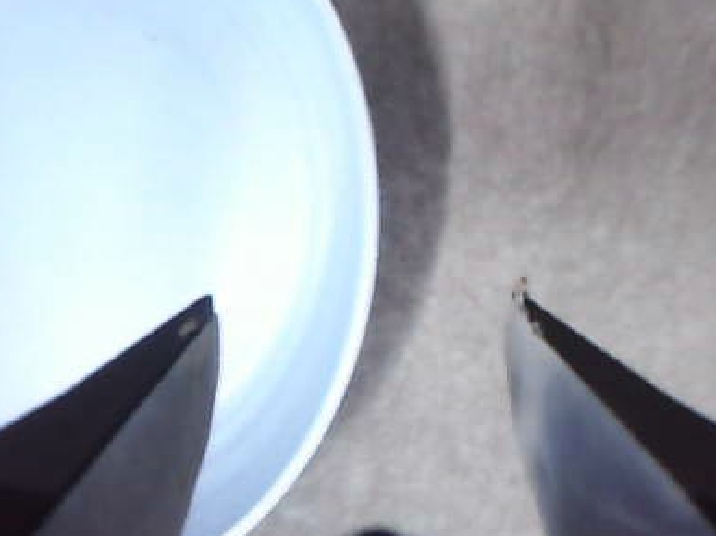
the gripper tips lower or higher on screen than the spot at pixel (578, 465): higher
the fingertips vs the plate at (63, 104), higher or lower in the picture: lower
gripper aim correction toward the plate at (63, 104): 8.5 cm left, 0.1 cm up
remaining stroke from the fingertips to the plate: 12.0 cm
